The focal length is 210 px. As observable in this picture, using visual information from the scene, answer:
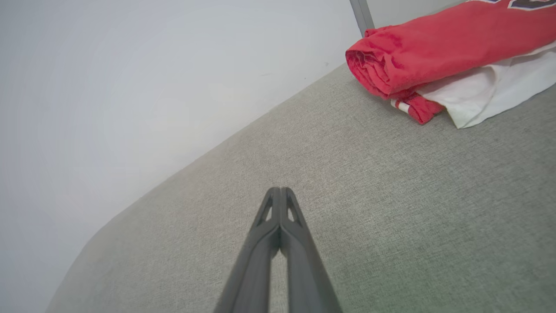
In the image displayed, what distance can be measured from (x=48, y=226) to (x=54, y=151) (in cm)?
34.4

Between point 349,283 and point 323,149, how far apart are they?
0.130 m

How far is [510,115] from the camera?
0.155 m

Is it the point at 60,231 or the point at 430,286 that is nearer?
the point at 430,286

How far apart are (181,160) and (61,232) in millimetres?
568

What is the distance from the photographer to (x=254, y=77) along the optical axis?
556 mm

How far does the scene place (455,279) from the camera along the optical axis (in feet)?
0.369

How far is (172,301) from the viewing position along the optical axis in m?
0.219

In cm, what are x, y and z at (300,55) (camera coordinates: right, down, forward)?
(5.8, -25.3, 53.4)

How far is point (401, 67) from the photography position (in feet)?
0.641

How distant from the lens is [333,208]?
181 millimetres

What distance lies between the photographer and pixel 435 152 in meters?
0.166

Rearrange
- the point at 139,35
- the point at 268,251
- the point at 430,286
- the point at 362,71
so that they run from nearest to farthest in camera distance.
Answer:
the point at 268,251 < the point at 430,286 < the point at 362,71 < the point at 139,35

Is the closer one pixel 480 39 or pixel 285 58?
pixel 480 39

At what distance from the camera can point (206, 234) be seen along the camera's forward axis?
251 mm

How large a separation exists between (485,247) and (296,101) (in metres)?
0.290

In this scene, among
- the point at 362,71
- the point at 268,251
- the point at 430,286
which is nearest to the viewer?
the point at 268,251

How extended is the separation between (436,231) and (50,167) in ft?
3.137

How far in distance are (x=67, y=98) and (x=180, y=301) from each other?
0.621m

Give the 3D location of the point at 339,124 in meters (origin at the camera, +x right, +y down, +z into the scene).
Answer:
(0.071, -0.038, 0.248)

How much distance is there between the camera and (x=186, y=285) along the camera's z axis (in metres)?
0.220

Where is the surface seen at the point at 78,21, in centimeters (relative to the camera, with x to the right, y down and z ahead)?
(-42.7, -29.1, 43.9)

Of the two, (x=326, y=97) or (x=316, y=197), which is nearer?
(x=316, y=197)
